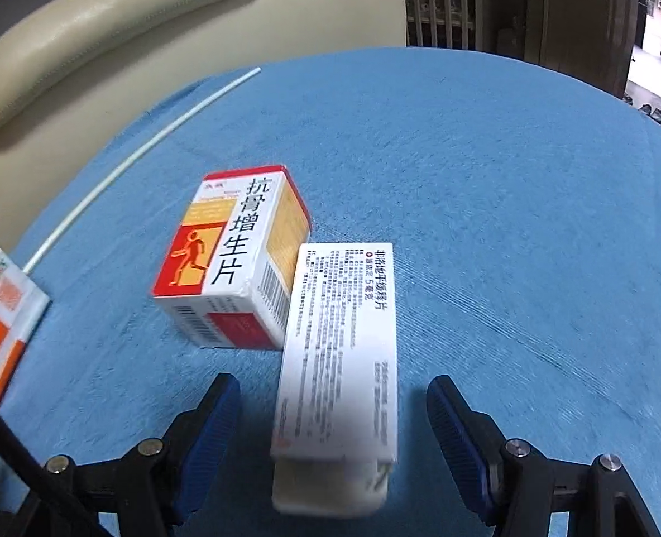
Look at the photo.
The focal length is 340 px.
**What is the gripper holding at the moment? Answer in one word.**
Nothing

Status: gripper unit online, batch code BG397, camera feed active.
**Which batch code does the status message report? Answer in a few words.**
Batch code BG397

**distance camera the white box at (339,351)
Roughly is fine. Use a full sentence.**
The camera sees the white box at (339,351) at a depth of 13 centimetres.

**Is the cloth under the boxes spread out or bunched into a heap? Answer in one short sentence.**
The cloth is spread out over the table.

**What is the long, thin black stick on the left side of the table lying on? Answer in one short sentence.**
The long, thin stick is white, not black, and it lies on a blue cloth.

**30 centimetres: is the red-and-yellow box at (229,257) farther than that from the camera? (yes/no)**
No.

